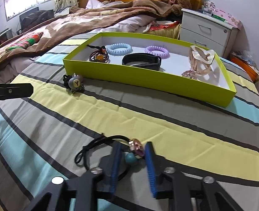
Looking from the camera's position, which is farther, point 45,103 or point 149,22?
point 149,22

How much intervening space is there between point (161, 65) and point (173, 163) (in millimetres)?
172

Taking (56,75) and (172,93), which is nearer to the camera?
(172,93)

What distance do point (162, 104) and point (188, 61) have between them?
14.7 centimetres

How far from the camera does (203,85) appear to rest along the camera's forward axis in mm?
146

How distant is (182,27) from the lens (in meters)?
0.811

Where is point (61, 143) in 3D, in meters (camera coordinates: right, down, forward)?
(-0.077, 0.041, 0.127)

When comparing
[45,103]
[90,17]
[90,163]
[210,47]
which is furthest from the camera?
[90,17]

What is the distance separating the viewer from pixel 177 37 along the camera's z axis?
0.893 metres

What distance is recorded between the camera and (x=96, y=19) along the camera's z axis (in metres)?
0.815

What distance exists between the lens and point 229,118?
14.6 centimetres

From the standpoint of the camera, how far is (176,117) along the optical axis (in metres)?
0.150

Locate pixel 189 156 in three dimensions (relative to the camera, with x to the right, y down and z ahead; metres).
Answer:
(0.062, 0.051, 0.116)

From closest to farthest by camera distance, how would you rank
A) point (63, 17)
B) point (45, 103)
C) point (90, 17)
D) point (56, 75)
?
1. point (45, 103)
2. point (56, 75)
3. point (90, 17)
4. point (63, 17)

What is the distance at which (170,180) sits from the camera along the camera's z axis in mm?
66

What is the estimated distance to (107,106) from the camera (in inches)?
6.39

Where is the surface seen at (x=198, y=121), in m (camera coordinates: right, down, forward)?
(0.087, 0.019, 0.145)

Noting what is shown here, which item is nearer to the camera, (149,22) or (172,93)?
(172,93)

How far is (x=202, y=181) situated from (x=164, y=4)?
50.42 inches

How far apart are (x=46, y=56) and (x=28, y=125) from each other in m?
0.242

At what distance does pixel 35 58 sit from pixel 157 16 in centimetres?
87.7

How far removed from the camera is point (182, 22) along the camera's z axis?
0.781m

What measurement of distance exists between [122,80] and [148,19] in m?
0.840
